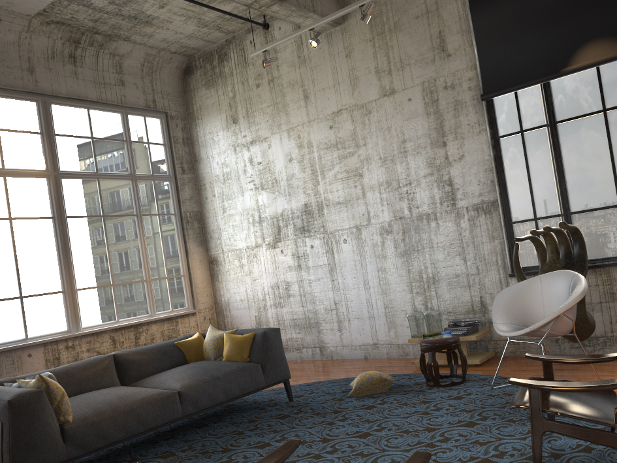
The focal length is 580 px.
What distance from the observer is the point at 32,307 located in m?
7.65

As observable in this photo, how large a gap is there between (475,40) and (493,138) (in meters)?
1.19

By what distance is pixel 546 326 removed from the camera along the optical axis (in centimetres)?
493

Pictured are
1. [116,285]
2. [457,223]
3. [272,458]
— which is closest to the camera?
[272,458]

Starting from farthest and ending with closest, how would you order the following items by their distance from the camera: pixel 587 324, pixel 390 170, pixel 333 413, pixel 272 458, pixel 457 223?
pixel 390 170, pixel 457 223, pixel 587 324, pixel 333 413, pixel 272 458

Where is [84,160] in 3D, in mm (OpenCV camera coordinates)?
(-3294, -1035, 8590)

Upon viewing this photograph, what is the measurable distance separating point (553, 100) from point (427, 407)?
3774mm

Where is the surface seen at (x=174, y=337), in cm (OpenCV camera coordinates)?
(-215, 171, 924)

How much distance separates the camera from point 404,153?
300 inches

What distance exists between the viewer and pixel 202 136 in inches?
393

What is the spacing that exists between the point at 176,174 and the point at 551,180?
5971 mm

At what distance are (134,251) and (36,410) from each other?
5035mm

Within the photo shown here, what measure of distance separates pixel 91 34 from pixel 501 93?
590cm

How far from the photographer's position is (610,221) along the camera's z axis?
6.25 m

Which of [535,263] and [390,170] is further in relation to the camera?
[390,170]

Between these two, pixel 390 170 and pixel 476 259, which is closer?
pixel 476 259

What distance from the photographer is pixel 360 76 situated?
7989 millimetres

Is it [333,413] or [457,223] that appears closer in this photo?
[333,413]

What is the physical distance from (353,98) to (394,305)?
9.57ft

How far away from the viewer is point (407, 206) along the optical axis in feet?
25.1

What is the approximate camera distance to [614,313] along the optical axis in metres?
6.16

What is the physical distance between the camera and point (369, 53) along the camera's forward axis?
7.89 m

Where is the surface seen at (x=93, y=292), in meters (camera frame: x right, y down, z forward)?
(-3.10, 0.88, 8.36)
